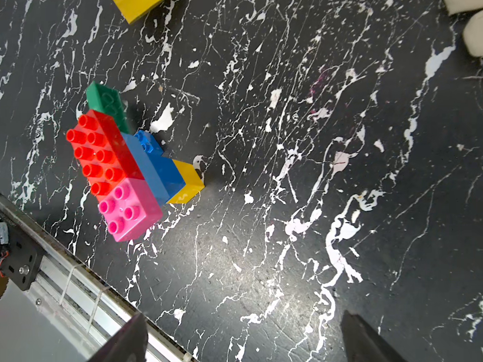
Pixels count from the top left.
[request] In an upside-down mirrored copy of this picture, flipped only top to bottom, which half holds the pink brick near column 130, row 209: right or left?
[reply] left
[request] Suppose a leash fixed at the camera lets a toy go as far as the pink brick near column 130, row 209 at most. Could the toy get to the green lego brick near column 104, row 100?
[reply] no
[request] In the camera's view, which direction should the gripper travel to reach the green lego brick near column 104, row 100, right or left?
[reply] left
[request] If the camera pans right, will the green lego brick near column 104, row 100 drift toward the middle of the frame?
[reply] no
